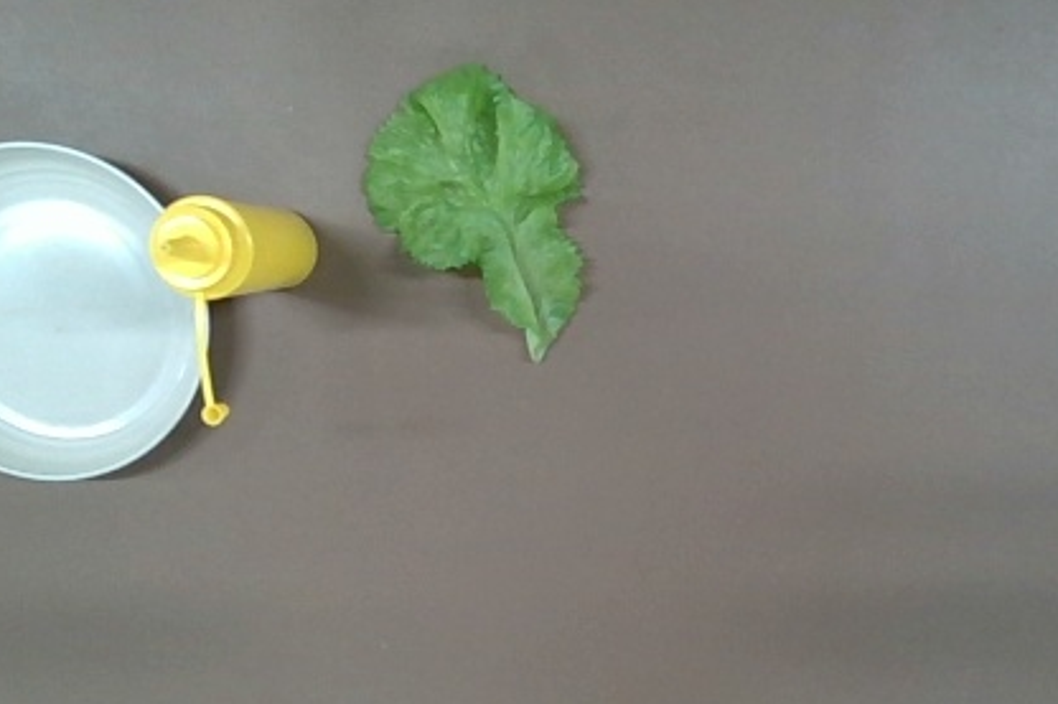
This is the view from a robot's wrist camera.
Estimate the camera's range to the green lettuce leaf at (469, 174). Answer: 576 millimeters
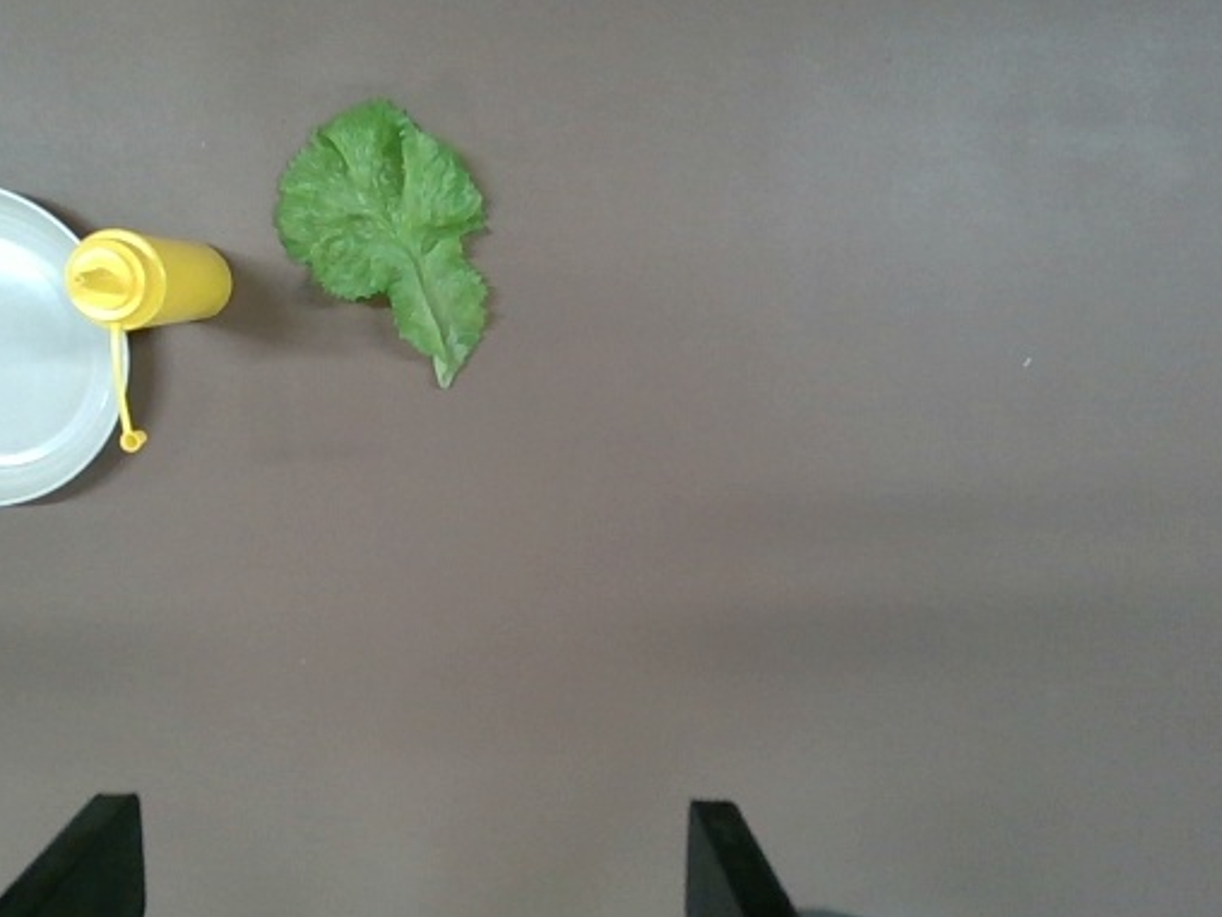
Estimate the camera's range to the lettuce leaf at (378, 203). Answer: 563 millimeters
